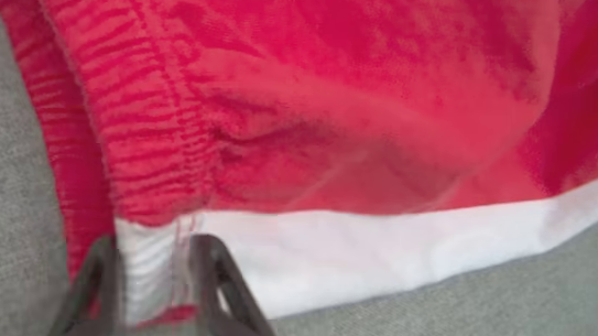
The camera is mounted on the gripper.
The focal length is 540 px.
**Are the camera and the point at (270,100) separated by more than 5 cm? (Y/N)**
Y

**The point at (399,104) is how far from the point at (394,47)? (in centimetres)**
1.4 cm

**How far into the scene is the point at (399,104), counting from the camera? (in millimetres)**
132 mm

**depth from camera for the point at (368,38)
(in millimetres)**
134 mm

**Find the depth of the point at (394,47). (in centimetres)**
13.6 cm

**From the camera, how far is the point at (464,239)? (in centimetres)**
17.4 cm

